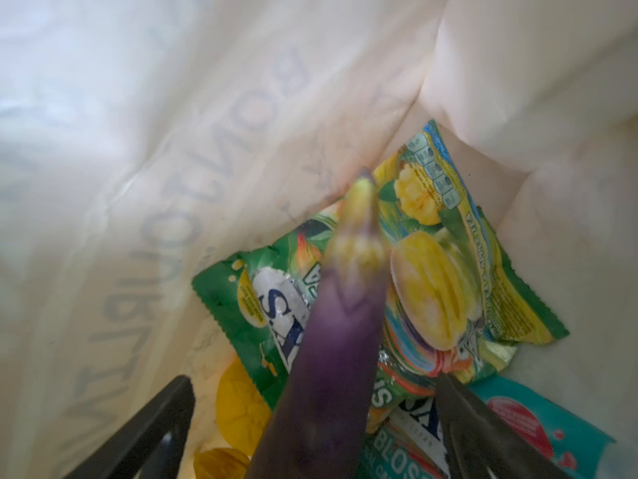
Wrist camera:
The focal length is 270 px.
The teal packet near [527, 418] left or right of gripper?
right
Would the gripper have to move left to line up with the green packet near [439, 266]? True or false?
false
Is the green packet near [439, 266] down or up from the teal packet near [527, 418], going by the image?
up
